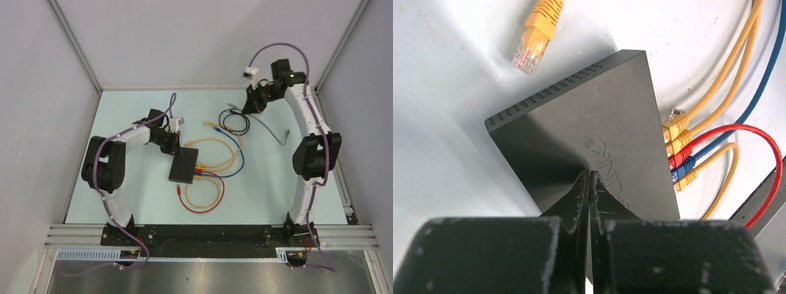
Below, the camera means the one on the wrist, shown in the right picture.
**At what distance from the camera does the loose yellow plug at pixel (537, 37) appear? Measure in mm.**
121 mm

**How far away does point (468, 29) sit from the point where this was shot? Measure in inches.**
4.5 in

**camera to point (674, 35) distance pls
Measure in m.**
0.182 m

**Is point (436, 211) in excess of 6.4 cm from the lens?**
Yep

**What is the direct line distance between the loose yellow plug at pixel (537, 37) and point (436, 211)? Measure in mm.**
112 mm

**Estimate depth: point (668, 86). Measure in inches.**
7.7 in

